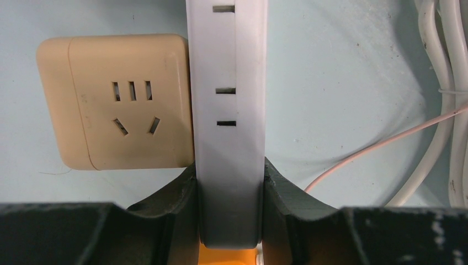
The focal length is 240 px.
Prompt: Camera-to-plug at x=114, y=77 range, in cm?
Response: 9.1 cm.

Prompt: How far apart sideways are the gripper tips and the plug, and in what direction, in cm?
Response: 4.5 cm left.

